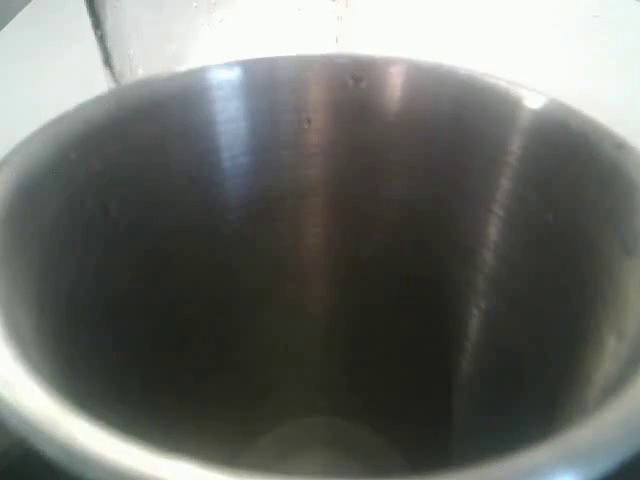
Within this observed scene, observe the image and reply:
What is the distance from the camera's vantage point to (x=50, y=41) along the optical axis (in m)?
0.520

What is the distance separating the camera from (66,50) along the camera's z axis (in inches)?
19.58

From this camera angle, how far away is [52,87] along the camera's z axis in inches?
16.69

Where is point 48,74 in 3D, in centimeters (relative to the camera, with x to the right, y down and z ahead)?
(-24.3, -12.9, 44.7)

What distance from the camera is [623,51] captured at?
47.5cm

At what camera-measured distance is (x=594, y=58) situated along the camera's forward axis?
46.4cm

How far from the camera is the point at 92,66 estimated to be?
0.461 meters

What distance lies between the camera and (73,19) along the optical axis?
58.3cm

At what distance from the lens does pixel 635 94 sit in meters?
0.399

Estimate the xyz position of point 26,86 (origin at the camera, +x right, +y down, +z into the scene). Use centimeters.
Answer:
(-25.0, -11.3, 42.6)

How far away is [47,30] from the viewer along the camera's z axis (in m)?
0.551
